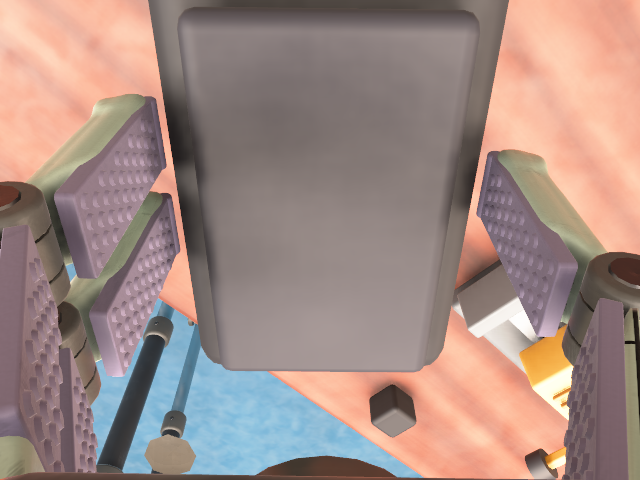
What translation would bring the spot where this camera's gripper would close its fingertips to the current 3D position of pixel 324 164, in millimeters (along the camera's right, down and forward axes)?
(0, -9, -10)

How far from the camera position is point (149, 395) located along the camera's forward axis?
63.04 inches

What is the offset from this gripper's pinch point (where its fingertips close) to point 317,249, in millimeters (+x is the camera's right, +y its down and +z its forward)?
(-2, 10, 3)

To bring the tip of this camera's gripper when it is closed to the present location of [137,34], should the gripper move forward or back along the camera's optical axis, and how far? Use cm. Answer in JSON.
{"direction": "forward", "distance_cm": 16.9}

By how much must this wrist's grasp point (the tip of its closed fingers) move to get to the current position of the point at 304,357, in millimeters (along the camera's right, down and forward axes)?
(-6, 41, 24)

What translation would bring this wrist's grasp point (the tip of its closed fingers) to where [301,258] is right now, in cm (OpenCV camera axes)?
(-0.6, 1.2, 0.5)

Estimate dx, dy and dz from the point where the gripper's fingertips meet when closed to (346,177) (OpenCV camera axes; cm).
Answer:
(0.5, -0.6, -0.8)

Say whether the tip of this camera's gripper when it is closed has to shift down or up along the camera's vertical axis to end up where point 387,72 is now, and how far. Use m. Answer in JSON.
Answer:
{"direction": "up", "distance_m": 0.026}

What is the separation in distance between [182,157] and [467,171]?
70 millimetres

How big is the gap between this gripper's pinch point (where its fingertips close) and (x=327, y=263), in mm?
15

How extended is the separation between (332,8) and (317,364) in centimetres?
9.5

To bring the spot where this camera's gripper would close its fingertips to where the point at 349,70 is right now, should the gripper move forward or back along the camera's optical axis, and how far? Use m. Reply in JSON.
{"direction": "back", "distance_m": 0.022}

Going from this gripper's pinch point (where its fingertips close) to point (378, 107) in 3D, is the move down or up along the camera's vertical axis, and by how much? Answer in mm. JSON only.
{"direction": "up", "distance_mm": 20}

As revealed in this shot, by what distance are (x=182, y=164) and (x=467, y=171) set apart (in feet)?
0.232

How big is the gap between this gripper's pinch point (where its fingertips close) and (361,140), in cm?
2.0

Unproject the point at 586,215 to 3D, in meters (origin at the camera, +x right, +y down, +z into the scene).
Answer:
(0.174, -0.016, 0.364)

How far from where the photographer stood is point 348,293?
0.143 m

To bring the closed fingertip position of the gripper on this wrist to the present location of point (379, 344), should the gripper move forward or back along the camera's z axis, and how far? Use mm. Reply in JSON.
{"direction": "forward", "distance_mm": 21}

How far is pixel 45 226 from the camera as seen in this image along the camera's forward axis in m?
0.091

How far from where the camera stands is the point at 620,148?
1.107 feet
